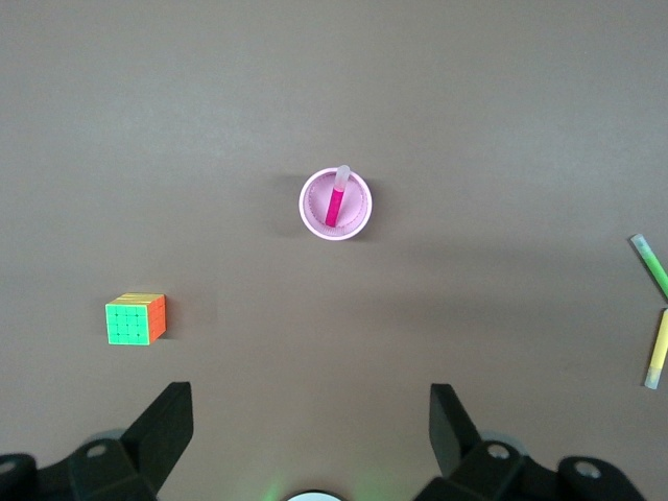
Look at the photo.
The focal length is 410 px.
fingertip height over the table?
The tips are 45.4 centimeters up.
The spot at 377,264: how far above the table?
It's 0.0 centimeters up.
